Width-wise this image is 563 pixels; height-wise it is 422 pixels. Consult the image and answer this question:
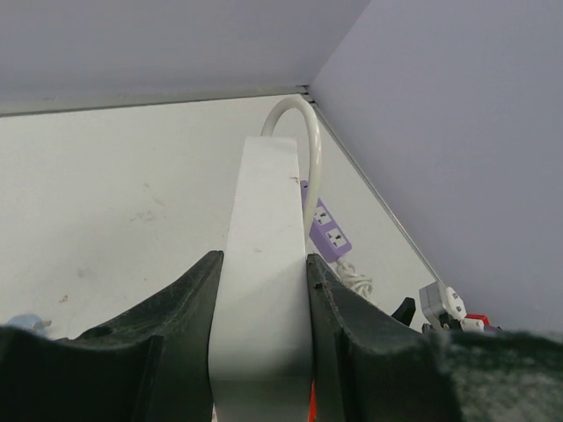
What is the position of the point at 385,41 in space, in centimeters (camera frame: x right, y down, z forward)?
(23.2, -37.7, 85.1)

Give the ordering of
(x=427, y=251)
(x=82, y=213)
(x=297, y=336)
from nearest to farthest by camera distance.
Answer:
(x=297, y=336) → (x=82, y=213) → (x=427, y=251)

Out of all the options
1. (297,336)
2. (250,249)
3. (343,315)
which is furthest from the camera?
(250,249)

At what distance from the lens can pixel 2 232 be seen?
0.446 metres

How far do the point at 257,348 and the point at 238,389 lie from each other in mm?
13

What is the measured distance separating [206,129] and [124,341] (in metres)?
0.681

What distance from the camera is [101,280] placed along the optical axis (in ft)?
1.555

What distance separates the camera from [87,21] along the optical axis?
52.0cm

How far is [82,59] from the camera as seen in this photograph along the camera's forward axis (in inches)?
22.39

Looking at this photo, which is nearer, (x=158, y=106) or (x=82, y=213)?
(x=82, y=213)

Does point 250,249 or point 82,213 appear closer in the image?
point 250,249

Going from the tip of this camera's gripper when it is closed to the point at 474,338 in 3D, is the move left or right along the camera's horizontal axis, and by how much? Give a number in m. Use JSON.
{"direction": "right", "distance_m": 0.023}

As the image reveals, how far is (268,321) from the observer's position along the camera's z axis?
118mm

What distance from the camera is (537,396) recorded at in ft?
0.099

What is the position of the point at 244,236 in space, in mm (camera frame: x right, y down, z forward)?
(-14, 10, 143)

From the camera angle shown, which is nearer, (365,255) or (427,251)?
(365,255)

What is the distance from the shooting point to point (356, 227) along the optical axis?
0.782 meters

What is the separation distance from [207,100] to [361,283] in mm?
470

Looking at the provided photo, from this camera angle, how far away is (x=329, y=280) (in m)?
0.109

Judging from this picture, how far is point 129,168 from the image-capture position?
1.915 feet

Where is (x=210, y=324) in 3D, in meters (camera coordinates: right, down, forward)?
(-0.021, 0.034, 0.114)

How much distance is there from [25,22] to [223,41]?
1.046 ft

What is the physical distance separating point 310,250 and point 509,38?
1.735 feet

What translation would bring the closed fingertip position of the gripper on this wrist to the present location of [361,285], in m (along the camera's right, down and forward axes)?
(0.143, 0.109, 0.503)

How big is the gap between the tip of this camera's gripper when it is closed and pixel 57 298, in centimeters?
39.5

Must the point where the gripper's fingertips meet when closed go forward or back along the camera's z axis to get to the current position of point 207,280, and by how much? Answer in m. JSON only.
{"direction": "back", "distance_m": 0.038}

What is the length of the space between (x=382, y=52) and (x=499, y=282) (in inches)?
22.24
